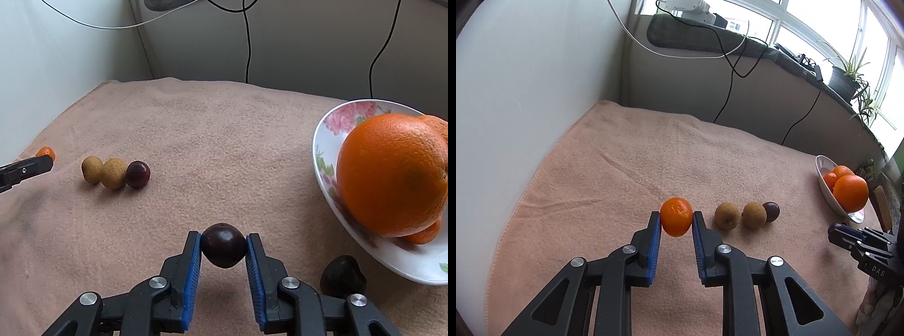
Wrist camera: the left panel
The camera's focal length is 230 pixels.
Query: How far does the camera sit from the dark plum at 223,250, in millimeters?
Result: 109 mm or so.
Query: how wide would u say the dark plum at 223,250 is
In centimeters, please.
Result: Maybe 2.4 cm.
